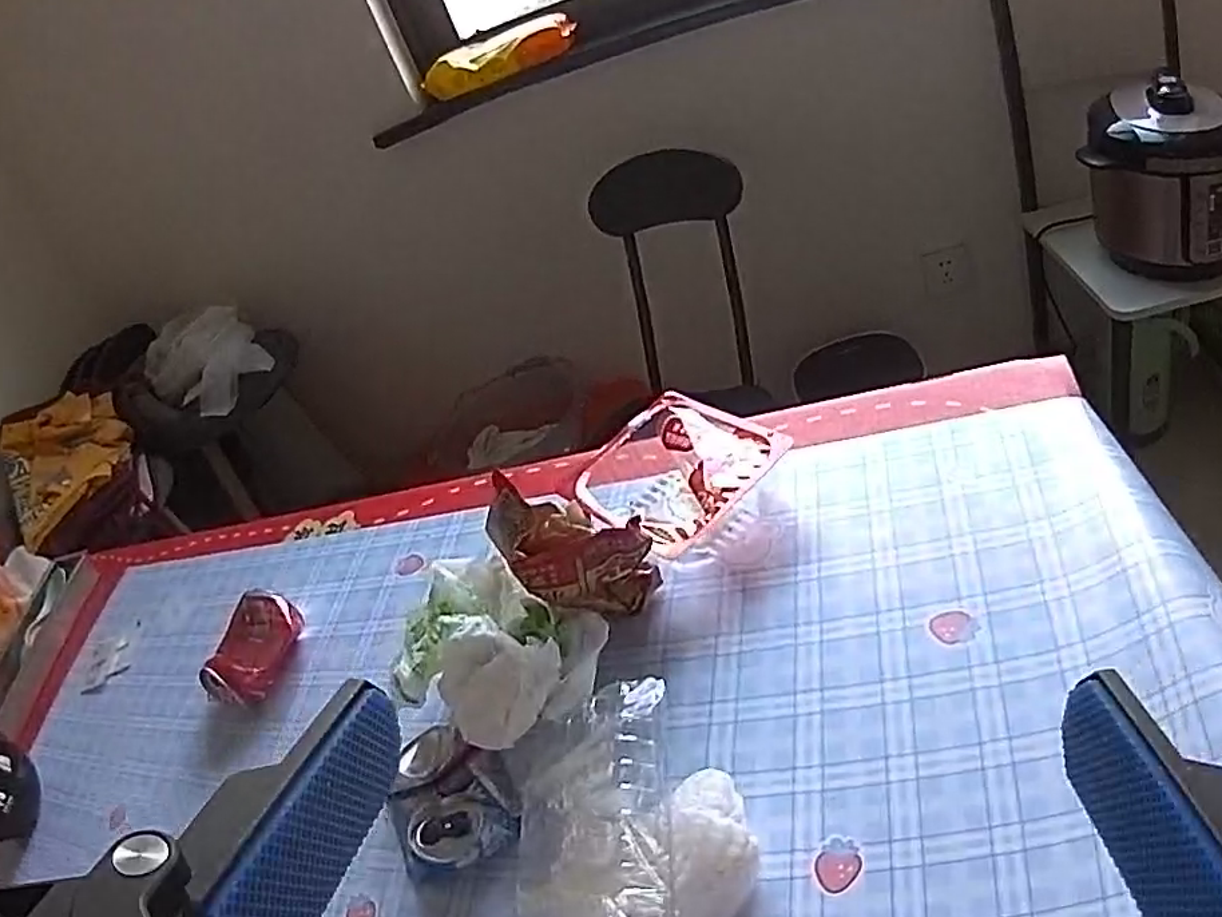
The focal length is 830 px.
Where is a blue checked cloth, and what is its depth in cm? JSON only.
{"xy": [931, 758], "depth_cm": 40.4}
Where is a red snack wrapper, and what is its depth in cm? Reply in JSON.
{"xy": [568, 552], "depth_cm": 45.6}
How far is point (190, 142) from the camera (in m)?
1.16
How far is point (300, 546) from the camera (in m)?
0.74
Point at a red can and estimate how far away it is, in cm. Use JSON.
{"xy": [252, 647], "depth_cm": 58.6}
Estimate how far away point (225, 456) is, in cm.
129.0
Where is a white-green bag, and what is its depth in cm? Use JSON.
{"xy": [488, 647], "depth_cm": 43.2}
